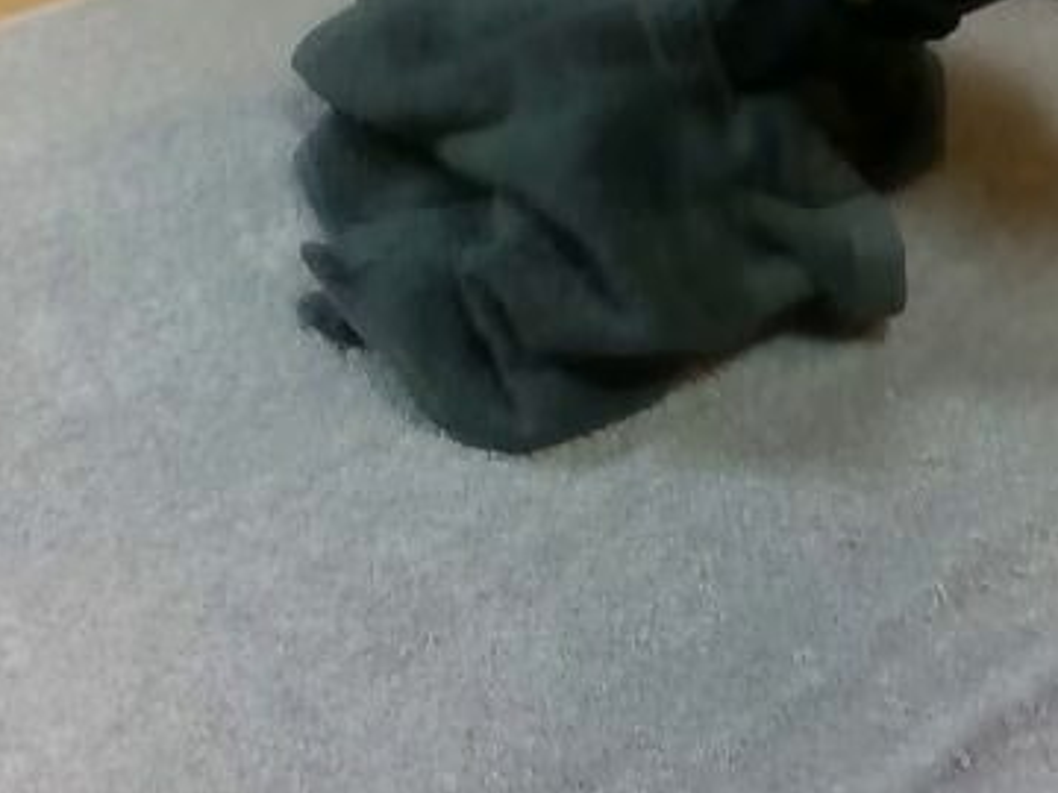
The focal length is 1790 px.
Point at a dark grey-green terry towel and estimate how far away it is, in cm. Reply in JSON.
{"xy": [571, 218], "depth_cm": 52.6}
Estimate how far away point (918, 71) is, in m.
0.605
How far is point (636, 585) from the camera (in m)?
0.458
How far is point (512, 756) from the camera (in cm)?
41.4
